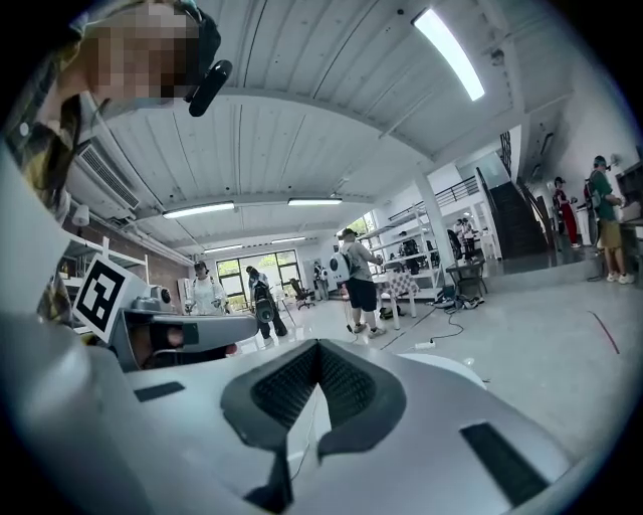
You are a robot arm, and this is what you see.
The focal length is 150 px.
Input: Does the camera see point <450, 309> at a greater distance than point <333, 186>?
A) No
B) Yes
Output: A)
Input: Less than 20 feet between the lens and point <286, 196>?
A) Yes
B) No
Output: A)
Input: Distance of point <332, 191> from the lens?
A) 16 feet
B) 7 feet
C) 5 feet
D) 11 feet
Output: D)
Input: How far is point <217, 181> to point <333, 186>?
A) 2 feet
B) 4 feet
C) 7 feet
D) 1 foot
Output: C)
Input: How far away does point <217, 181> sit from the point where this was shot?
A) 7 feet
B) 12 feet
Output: A)
